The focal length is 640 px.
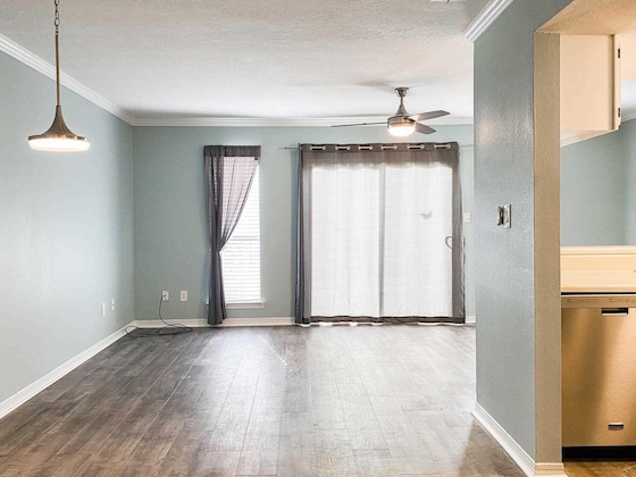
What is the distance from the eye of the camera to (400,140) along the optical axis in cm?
773

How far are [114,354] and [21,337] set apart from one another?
1614mm

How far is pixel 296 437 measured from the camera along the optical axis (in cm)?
365

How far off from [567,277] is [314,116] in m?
4.49

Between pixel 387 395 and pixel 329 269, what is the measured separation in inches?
128

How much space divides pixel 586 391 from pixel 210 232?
5.13 m

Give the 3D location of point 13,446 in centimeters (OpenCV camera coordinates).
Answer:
(-170, 116, 357)

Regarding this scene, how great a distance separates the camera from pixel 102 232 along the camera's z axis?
6.44 m

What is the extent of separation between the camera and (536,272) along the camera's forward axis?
120 inches

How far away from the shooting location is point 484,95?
12.6ft

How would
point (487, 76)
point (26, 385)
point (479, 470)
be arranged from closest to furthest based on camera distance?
point (479, 470), point (487, 76), point (26, 385)

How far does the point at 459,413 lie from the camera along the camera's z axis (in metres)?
4.11

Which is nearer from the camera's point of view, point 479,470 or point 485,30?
point 479,470

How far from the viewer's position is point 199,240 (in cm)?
767

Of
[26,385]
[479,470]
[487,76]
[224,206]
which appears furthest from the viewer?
[224,206]

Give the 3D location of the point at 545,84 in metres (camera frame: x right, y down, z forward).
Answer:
(1.08, -0.73, 3.00)

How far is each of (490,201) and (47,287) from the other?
3.42m

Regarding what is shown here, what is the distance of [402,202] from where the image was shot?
768cm

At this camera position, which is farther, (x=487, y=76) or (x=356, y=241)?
(x=356, y=241)

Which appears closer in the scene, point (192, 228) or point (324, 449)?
point (324, 449)

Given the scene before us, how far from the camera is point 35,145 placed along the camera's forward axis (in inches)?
122

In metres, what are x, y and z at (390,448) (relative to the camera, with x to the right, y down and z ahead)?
(0.39, 1.14, 3.48)

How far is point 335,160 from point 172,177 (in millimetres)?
1977
